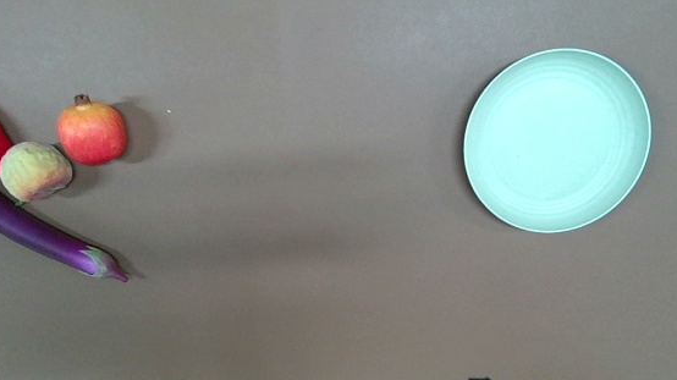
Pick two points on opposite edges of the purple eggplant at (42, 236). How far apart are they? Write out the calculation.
True span: about 4.0 cm
Edges: (34, 251), (49, 224)
Span in pixels = sqrt((49 - 34)^2 + (251 - 224)^2) = 31 px
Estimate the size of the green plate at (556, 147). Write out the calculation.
True span: about 22.5 cm
Edges: (464, 140), (649, 140)
Span in pixels = 649 - 464 = 185 px
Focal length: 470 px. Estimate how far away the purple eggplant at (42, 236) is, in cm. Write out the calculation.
Distance from the camera = focal length * true span / span in pixels = 470 * 4.0 / 31 = 60.6 cm
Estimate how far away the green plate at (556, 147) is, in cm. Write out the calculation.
Distance from the camera = focal length * true span / span in pixels = 470 * 22.5 / 185 = 57.2 cm
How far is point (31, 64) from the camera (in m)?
0.61
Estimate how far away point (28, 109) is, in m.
0.63
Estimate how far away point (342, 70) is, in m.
0.59
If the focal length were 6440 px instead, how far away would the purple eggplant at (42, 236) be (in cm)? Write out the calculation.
Distance from the camera = focal length * true span / span in pixels = 6440 * 4.0 / 31 = 831.0 cm
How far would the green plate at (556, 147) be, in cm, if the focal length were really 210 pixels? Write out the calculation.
Distance from the camera = focal length * true span / span in pixels = 210 * 22.5 / 185 = 25.5 cm
